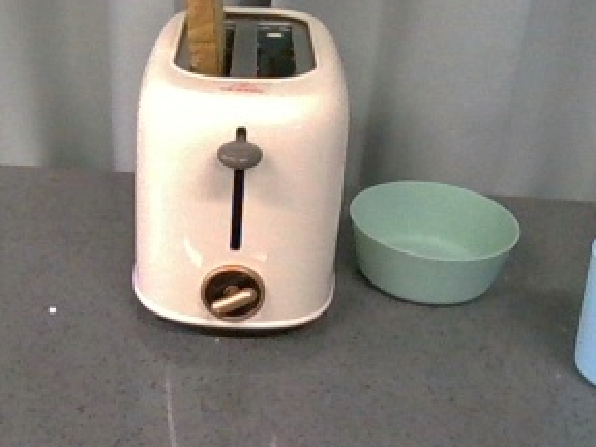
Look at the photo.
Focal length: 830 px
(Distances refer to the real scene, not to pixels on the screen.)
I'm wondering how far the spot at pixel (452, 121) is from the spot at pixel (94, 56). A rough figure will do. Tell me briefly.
32 cm or so.
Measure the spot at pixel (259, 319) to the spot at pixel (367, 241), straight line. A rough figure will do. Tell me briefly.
Estimated: 11 cm.
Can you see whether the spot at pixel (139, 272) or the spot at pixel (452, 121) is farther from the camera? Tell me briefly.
the spot at pixel (452, 121)
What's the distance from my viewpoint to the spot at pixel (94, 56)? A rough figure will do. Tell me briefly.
Estimated at 73 cm.
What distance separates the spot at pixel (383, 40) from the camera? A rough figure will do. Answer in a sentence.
The depth is 73 cm.
